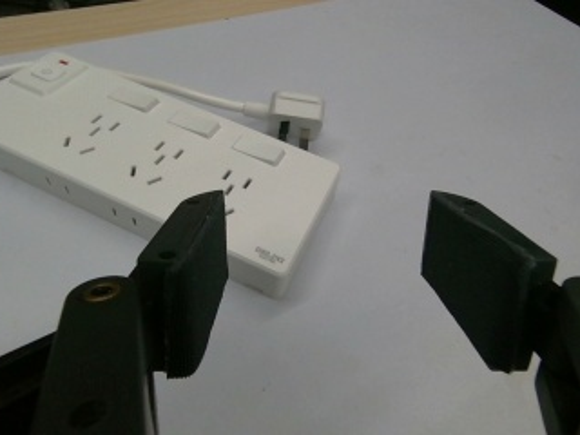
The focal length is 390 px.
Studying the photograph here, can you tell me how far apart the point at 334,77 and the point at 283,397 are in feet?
0.835

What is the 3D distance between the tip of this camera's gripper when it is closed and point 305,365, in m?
0.103

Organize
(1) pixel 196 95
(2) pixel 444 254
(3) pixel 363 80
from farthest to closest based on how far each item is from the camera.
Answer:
1. (3) pixel 363 80
2. (1) pixel 196 95
3. (2) pixel 444 254

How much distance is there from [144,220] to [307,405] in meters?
0.121

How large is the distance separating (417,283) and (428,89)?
7.58 inches

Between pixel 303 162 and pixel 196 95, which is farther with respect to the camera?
pixel 196 95

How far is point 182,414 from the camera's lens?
17.0cm

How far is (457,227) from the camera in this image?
0.093 meters

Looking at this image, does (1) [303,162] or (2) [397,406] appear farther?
(1) [303,162]

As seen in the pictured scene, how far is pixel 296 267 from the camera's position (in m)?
0.204

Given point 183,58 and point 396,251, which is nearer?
point 396,251

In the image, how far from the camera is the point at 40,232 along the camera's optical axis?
0.214 m

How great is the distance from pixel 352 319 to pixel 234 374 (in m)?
0.065

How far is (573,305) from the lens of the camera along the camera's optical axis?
6.7 centimetres

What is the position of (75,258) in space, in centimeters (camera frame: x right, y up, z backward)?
(-11.2, -2.1, -20.8)

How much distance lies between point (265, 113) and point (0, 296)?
17.9cm

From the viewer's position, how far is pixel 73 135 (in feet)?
0.743

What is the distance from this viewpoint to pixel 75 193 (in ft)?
0.707

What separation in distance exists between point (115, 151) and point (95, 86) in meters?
0.062

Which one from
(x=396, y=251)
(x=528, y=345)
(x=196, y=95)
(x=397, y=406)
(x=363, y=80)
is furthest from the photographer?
(x=363, y=80)

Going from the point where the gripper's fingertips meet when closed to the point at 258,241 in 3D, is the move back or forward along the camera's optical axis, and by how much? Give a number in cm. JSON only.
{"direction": "forward", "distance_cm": 8.6}

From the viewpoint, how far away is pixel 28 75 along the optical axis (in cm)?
24.9

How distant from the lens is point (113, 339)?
0.061m

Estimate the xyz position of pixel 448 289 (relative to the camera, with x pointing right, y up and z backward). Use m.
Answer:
(0.039, -0.018, -0.096)

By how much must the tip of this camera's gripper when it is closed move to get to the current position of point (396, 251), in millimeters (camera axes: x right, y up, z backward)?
(51, -18, -121)

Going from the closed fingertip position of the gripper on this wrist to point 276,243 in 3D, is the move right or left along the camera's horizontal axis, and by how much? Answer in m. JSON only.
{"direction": "left", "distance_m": 0.019}

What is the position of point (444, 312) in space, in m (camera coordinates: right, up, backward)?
(0.085, -0.052, -0.212)
